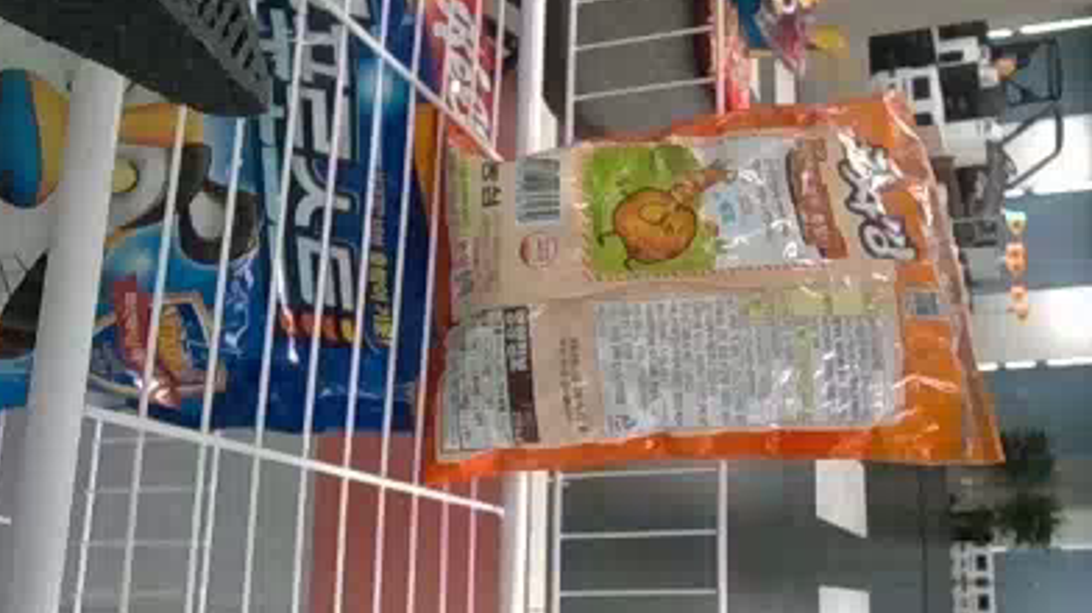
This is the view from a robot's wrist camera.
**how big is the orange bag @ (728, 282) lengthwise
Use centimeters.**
20.4

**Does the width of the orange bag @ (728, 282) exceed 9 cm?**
Yep

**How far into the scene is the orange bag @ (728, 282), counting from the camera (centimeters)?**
42.3

